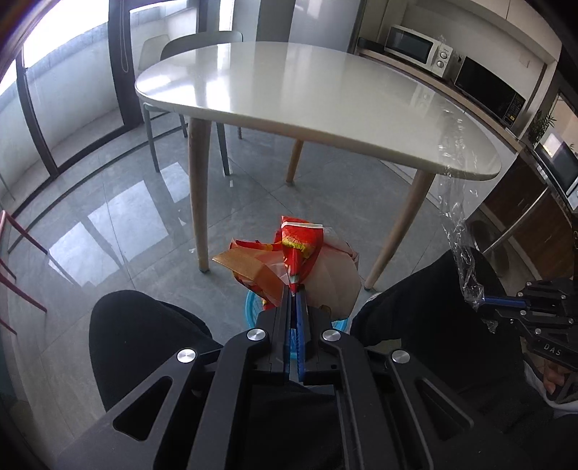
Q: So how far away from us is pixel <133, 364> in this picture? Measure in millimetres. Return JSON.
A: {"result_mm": 167}
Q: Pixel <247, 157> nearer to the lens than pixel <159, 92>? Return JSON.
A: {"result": false}
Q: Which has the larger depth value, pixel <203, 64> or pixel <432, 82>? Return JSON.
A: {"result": "pixel <432, 82>"}
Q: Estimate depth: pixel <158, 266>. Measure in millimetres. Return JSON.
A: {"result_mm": 801}
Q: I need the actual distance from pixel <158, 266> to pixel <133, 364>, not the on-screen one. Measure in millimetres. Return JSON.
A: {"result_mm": 742}
